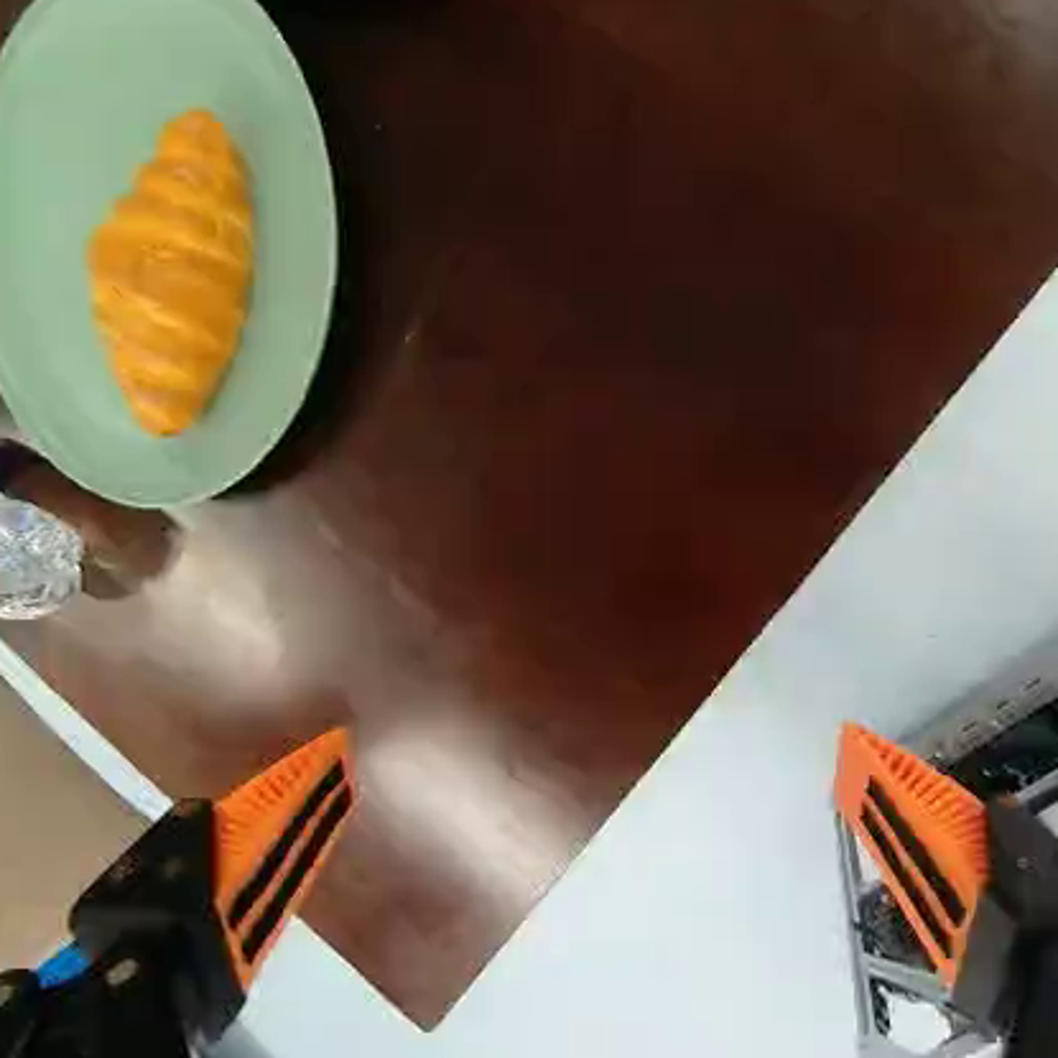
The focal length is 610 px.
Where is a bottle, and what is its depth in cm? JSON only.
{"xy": [3, 557], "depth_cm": 32.9}
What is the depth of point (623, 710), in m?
0.283
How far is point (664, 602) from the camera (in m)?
0.266
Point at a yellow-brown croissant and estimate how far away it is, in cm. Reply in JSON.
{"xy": [169, 258], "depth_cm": 26.3}
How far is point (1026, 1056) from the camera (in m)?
0.089
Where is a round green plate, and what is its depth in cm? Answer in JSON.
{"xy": [136, 42], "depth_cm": 27.9}
